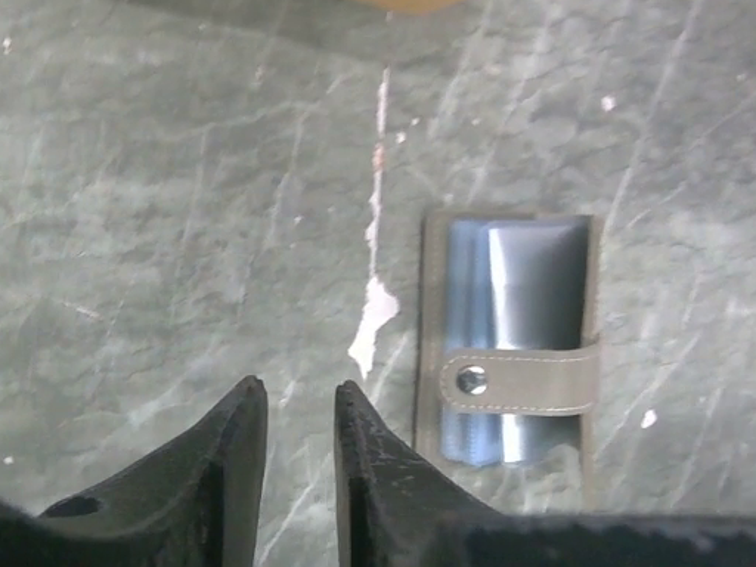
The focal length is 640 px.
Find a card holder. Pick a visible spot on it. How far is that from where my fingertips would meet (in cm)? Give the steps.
Where the fingertips would meet: pixel (299, 390), depth ≈ 14.9 cm
Card holder: pixel (508, 303), depth ≈ 25.9 cm
Ahead = object depth − fingertip depth = 25.9 − 14.9 = 11.0 cm
Right of the fingertips ≈ 8.0 cm
Down from the fingertips ≈ -2.2 cm
Straight-line distance = √(ahead² + right² + down²) = √(11.0² + 8.0² + (-2.2)²) = 13.8 cm
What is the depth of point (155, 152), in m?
0.202
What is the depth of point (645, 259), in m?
0.310
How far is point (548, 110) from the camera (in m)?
0.270
